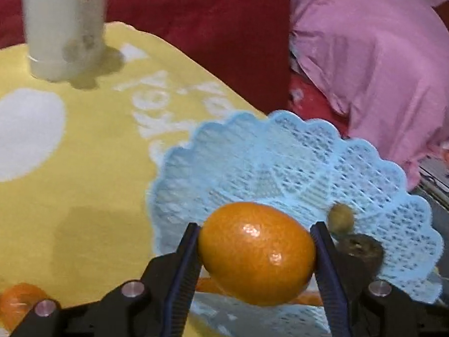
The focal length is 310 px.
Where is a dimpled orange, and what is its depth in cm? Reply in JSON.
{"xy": [258, 253], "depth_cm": 10.4}
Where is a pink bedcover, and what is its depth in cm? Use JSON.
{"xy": [371, 42], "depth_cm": 102.9}
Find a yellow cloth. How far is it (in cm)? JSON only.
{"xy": [31, 174], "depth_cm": 22.7}
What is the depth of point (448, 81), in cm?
96.4
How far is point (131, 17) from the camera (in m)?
0.818
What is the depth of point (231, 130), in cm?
26.1
